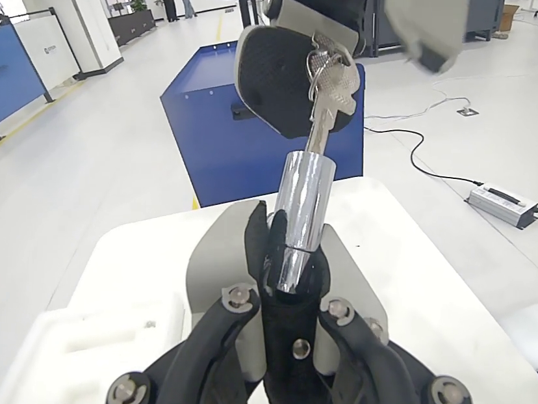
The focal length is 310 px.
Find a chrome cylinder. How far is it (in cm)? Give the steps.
Location: (308, 174)
Opposite edges: (283, 292), (312, 152)
Size in the image = sqrt((312 - 283)**2 + (292 - 152)**2) = 143 px
Actual size ~ 5.1 cm
Distance from the camera = focal length * actual size / size in the image = 310 * 5.1 / 143 = 11.1 cm
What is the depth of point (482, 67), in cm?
311.2
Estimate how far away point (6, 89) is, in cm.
364.8
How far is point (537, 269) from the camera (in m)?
1.154
